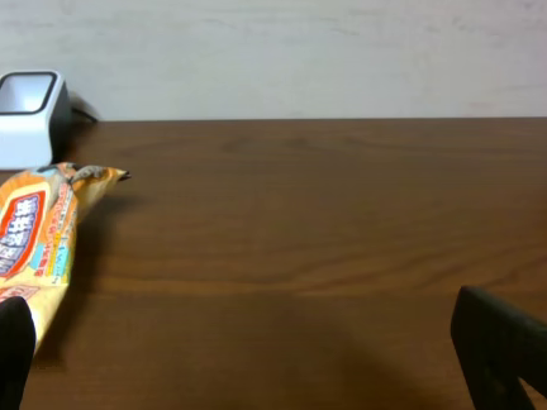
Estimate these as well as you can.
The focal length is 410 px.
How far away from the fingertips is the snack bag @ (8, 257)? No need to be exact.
~27 cm
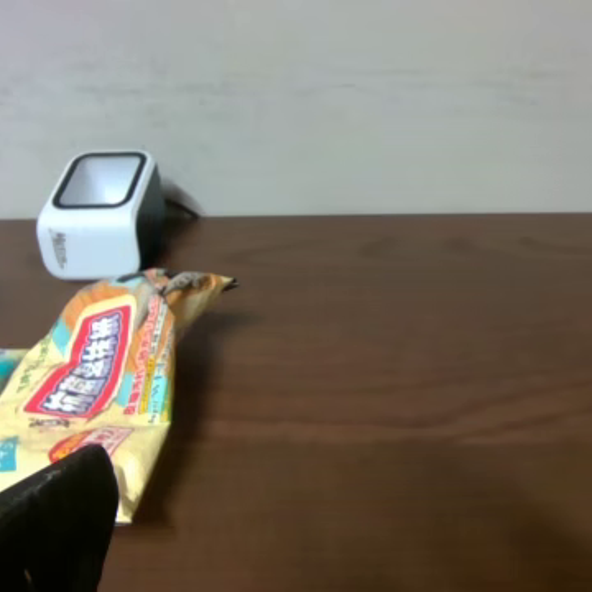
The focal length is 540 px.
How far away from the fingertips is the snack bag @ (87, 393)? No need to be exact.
~27 cm
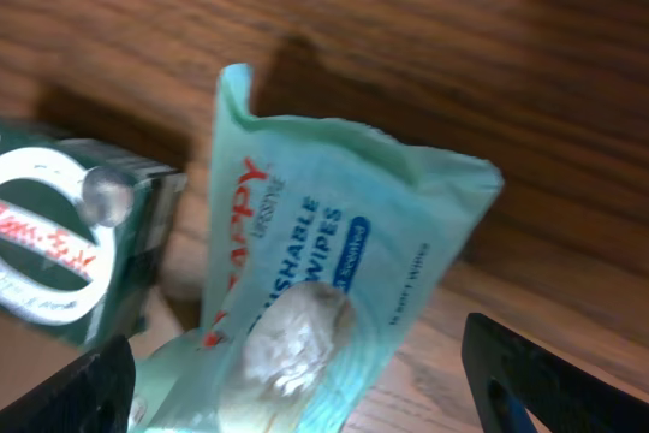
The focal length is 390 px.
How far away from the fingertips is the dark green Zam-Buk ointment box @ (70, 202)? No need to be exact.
~8 cm
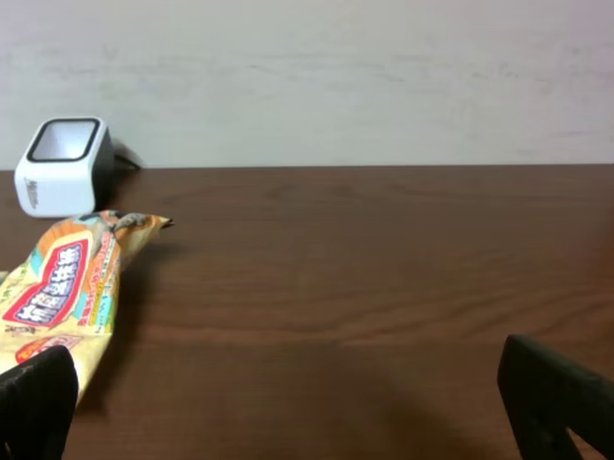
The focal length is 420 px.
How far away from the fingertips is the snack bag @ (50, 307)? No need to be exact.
~27 cm
